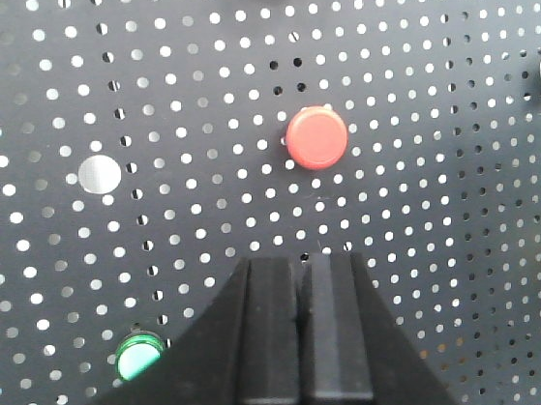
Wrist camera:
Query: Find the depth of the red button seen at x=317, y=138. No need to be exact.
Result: 287 millimeters
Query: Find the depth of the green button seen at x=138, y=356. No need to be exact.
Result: 276 millimeters
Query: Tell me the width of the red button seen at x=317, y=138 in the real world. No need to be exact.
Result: 38 millimeters
